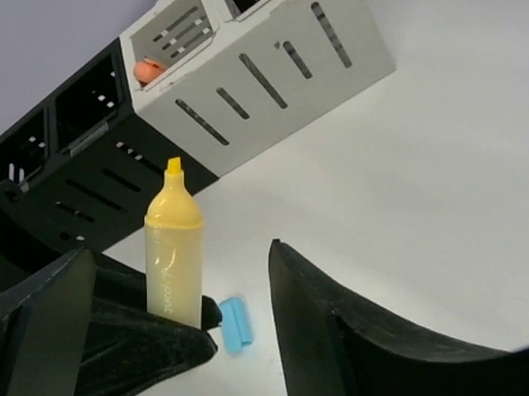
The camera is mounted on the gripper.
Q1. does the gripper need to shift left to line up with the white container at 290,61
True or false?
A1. False.

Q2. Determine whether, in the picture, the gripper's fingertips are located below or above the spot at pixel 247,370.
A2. Above.

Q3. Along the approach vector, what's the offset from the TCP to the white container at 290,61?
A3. 0.237 m.

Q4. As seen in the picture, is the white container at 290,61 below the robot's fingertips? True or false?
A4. False.

